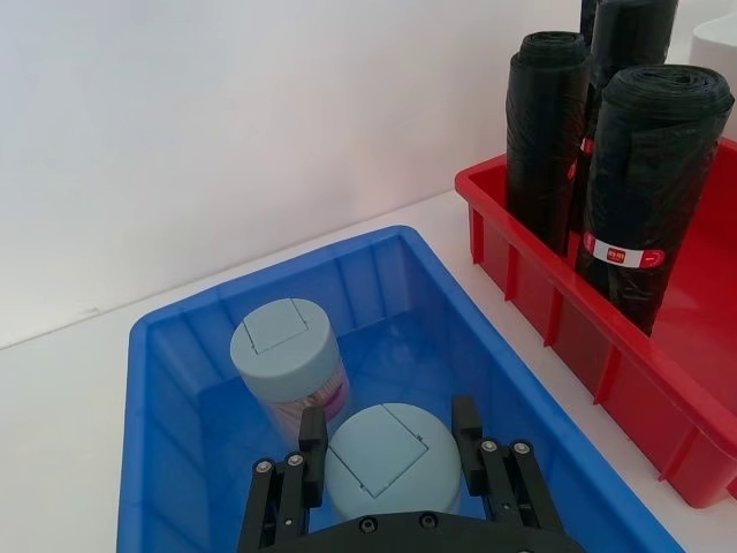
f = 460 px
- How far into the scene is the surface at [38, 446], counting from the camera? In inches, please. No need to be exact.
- 11 inches
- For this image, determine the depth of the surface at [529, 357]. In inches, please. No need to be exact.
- 11 inches
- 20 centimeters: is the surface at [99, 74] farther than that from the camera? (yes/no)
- yes
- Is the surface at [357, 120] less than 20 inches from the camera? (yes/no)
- yes
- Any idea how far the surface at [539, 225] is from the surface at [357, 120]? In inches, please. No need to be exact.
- 7 inches
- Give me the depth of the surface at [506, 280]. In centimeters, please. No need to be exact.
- 31 centimeters
